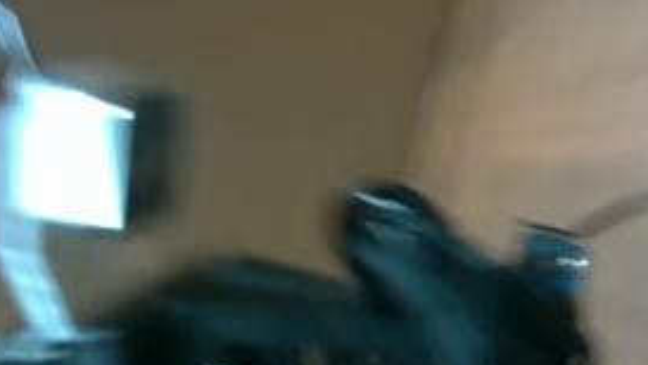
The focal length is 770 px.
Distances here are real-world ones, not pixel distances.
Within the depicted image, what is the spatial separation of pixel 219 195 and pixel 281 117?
12.4 cm

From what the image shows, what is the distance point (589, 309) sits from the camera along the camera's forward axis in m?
0.380

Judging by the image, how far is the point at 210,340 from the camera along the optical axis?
0.203 m

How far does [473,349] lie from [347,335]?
0.033 metres

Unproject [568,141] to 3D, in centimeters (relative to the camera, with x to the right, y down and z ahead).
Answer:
(15.1, -2.6, 46.5)

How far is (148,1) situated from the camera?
968mm

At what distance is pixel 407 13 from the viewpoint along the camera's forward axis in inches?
38.05

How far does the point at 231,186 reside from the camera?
38.23 inches

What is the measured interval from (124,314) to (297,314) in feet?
0.149

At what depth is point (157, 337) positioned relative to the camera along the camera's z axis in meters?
0.205

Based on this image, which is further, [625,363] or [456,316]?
[625,363]

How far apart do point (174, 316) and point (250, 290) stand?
2.5 cm

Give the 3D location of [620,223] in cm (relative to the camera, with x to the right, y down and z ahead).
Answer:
(14.9, 2.1, 37.3)

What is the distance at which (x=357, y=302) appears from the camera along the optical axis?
21.7cm

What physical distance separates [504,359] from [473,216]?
1.381 feet

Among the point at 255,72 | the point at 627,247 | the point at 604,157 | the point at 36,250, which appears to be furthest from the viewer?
the point at 255,72

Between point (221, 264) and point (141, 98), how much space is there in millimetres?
56

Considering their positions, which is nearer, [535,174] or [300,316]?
[300,316]

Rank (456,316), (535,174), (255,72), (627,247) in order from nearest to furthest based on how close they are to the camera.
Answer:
(456,316) < (627,247) < (535,174) < (255,72)

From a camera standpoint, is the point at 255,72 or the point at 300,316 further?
the point at 255,72

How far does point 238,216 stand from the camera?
3.190ft

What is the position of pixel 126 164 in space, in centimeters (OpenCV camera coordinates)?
(-5.2, -0.4, 21.1)

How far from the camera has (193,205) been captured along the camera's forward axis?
3.191 feet
